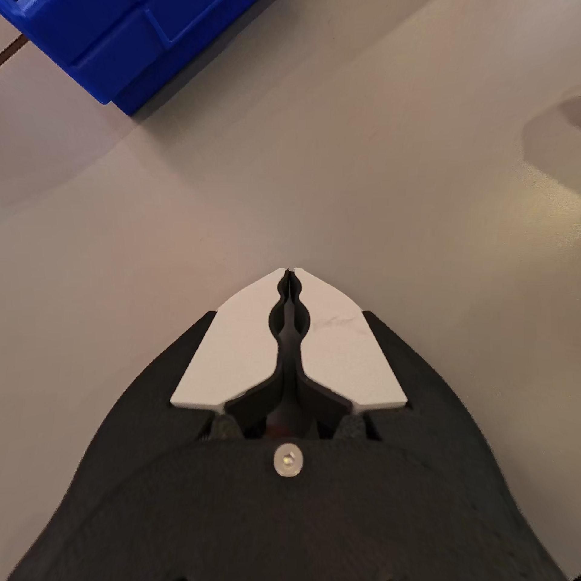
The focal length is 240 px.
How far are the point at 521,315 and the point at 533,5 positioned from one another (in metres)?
0.199

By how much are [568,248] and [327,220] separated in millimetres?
123

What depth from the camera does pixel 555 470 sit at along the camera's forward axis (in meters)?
0.107

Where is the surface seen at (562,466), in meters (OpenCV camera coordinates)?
(0.119, 0.077, 0.107)

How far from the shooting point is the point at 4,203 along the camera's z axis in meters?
0.219

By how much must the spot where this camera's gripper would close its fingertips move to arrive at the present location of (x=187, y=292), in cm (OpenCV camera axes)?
(-6.9, 1.1, 2.1)

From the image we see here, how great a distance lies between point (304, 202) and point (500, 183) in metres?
0.111

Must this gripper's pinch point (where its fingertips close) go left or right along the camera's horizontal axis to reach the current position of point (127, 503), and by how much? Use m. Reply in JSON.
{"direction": "left", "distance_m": 0.029}

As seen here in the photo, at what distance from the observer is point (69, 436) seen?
0.158 metres

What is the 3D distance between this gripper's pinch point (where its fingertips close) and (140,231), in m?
0.123

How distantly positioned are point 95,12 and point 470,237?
254mm

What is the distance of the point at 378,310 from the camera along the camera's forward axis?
13.6cm

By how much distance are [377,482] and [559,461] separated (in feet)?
0.411

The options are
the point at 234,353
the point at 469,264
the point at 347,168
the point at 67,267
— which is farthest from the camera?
the point at 67,267

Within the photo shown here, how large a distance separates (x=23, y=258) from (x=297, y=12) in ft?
0.976

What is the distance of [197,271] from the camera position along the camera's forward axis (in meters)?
0.165

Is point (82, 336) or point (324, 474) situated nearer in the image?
point (324, 474)

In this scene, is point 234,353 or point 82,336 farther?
point 82,336

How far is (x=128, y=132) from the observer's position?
0.205 m

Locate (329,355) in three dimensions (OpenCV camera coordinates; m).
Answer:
(0.012, 0.020, 0.076)

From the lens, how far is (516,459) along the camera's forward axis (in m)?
0.110

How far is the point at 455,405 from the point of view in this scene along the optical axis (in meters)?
0.063

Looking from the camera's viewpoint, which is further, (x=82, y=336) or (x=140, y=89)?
(x=140, y=89)

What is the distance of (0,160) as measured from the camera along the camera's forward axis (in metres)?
0.233

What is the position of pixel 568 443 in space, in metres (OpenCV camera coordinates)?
(0.123, 0.068, 0.108)

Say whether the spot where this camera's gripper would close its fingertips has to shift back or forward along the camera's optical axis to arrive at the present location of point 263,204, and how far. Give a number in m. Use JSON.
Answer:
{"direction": "forward", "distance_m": 0.022}

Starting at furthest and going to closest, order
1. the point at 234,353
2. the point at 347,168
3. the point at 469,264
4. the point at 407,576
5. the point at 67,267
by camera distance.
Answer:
1. the point at 67,267
2. the point at 347,168
3. the point at 469,264
4. the point at 234,353
5. the point at 407,576
